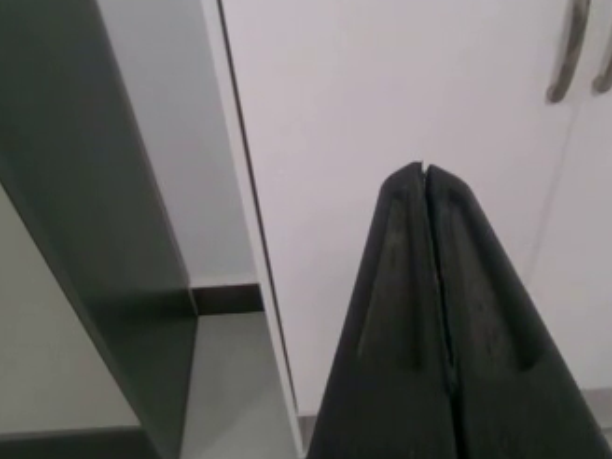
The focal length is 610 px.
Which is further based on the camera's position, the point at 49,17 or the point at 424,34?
the point at 49,17

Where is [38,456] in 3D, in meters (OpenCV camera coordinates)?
(-0.354, 0.302, 0.864)

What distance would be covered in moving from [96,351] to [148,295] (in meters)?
0.15

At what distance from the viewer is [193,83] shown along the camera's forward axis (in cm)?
75.9

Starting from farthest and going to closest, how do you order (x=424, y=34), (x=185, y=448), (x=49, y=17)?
(x=185, y=448) → (x=49, y=17) → (x=424, y=34)

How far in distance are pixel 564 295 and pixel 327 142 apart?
13.04 inches

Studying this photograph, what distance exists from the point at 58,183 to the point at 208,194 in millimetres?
322

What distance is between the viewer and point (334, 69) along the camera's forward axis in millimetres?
424

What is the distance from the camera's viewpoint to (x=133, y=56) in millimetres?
735

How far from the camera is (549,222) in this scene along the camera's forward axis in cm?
54.2

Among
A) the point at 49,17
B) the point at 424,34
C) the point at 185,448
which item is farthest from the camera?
the point at 185,448

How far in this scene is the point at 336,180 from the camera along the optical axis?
498 mm

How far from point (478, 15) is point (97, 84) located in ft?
1.46

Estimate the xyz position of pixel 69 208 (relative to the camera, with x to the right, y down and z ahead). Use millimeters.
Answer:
(-222, -21, 606)

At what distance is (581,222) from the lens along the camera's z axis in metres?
0.54

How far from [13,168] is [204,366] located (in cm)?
56.5

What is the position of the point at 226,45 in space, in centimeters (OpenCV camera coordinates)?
(-5.2, -12.2, 41.0)

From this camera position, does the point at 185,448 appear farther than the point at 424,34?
Yes

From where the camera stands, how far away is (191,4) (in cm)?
68.1

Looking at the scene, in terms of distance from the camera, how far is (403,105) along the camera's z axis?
1.463ft

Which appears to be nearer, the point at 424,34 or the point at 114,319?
the point at 424,34

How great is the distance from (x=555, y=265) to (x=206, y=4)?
0.41m

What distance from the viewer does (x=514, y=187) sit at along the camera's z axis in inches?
19.94
